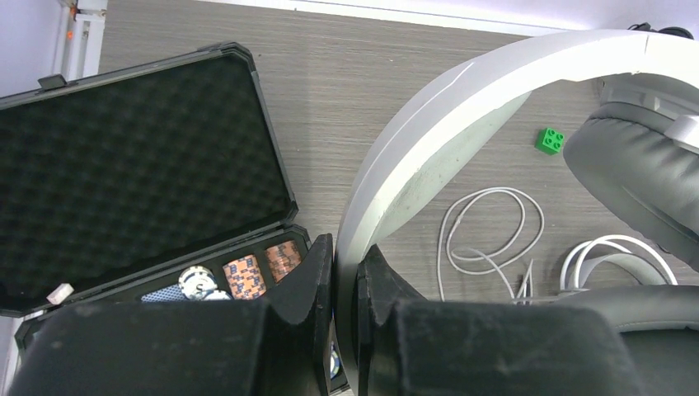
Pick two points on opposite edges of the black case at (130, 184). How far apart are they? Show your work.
Physical span ≈ 23.7 cm
Edge pixels: (101, 74), (158, 288)
Span in the image = √((158 − 101)² + (288 − 74)²) = 221 px
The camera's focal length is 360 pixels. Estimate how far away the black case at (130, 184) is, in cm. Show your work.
Depth = focal length × physical span / span in the image = 360 × 23.7 / 221 = 38.6 cm
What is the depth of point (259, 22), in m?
0.55
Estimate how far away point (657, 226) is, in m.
0.13
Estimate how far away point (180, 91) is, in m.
0.35
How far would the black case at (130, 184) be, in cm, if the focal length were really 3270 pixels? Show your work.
Depth = focal length × physical span / span in the image = 3270 × 23.7 / 221 = 350.7 cm
